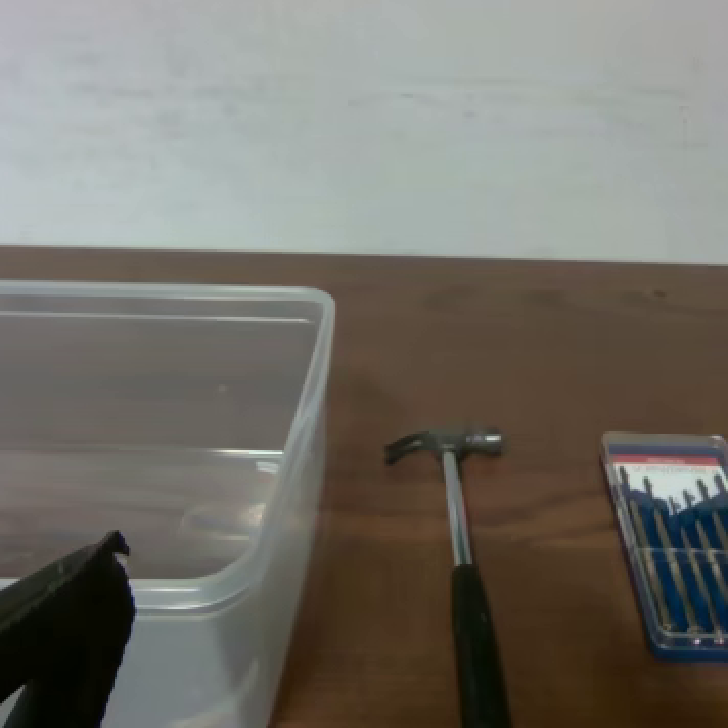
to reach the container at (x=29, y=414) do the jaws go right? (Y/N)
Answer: N
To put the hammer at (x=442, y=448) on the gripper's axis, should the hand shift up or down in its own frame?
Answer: Down
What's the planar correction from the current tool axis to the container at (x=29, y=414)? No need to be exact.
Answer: 22 cm to the left, then 11 cm down
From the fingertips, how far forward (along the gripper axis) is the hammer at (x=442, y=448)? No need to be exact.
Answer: Around 25 cm
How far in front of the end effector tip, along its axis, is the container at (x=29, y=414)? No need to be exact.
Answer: Around 24 cm
